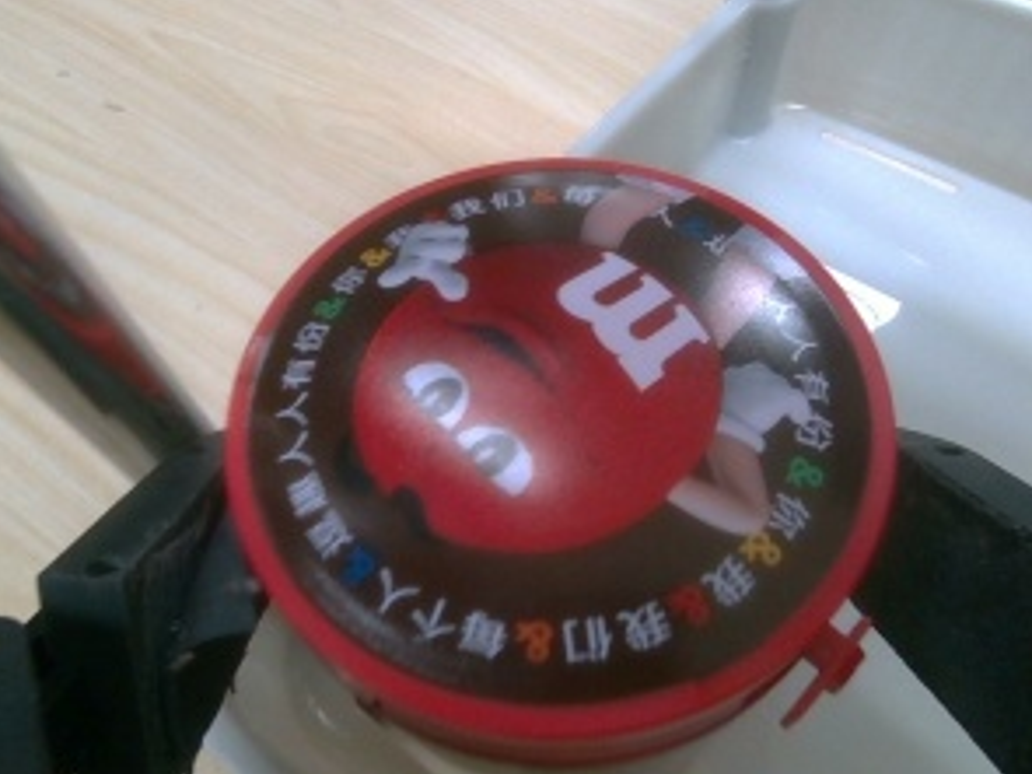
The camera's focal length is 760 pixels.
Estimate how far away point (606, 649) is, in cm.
6.6
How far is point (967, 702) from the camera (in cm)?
7.7
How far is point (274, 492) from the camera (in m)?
0.08
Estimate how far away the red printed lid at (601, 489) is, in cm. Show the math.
True span ≈ 6.5 cm
Endpoints: (343, 231), (778, 667)
Span in the image = √((778 − 343)² + (667 − 231)²) = 616 px
Depth = focal length × true span / span in the image = 760 × 6.5 / 616 = 8.0 cm
